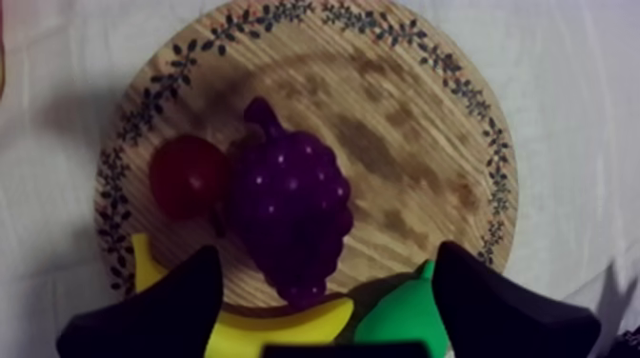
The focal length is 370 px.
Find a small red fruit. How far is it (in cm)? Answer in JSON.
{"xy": [190, 167], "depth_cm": 19.7}
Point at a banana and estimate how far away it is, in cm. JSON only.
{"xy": [241, 334], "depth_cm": 21.4}
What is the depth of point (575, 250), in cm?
32.3
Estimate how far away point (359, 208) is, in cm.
26.3
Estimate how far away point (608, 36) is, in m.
0.325
